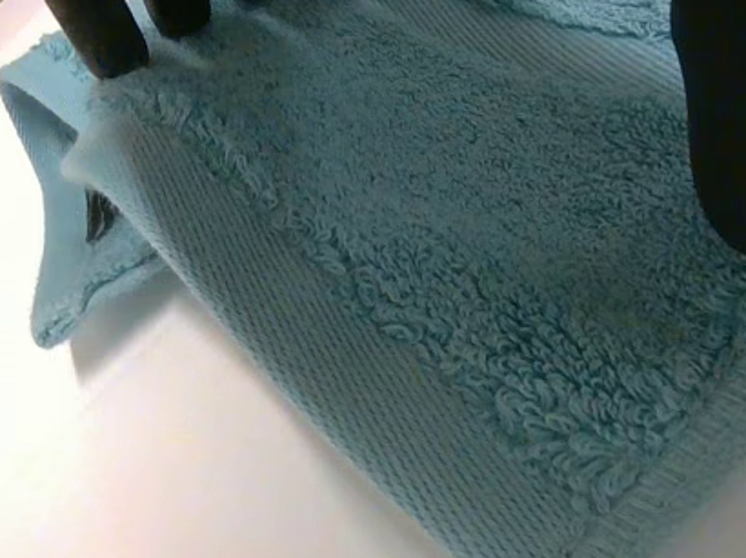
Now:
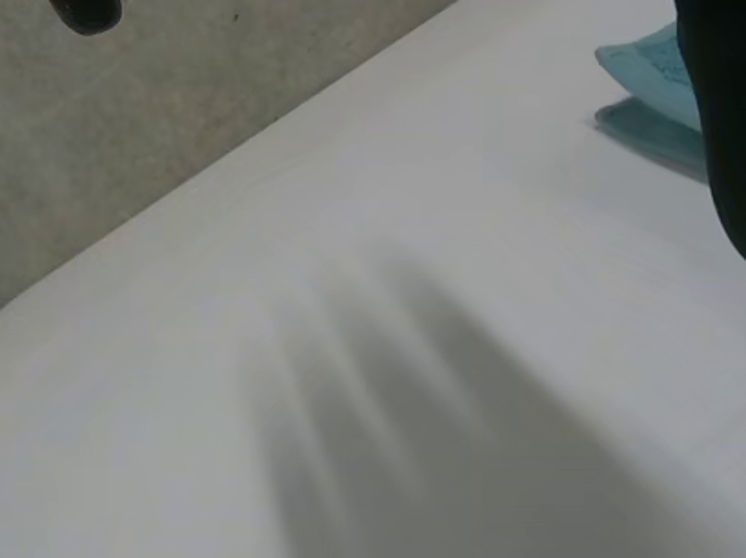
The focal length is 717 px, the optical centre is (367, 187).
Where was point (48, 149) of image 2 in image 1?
out of view
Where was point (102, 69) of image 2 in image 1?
out of view
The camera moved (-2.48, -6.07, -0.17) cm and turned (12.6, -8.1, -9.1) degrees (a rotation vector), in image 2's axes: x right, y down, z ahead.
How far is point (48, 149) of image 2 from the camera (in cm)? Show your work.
In image 1: out of view, so can't triangulate
Estimated depth ≈ 62.9 cm
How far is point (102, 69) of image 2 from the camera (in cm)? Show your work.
In image 1: out of view, so can't triangulate
Estimated depth ≈ 62.4 cm
